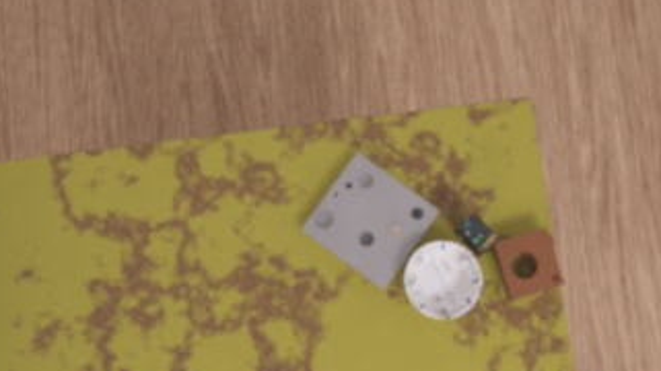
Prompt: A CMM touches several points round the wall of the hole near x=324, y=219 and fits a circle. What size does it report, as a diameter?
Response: Around 0.026 m.

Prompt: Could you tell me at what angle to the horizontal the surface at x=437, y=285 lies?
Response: Around 1°.

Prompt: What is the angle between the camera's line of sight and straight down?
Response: Around 8°.

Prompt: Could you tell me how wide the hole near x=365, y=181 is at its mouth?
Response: Around 0.021 m.

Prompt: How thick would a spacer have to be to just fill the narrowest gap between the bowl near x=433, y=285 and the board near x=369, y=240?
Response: Around 0.014 m.

